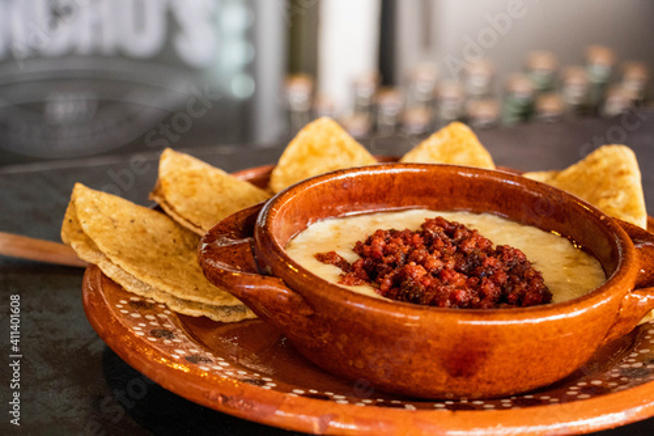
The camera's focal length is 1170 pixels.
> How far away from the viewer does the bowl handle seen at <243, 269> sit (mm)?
438 millimeters.
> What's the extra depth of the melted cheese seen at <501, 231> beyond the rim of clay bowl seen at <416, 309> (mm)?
106 millimeters.
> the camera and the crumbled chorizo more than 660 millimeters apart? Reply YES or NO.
NO.
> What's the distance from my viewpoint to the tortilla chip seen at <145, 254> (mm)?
489 millimeters.
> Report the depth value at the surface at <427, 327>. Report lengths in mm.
388 millimeters.
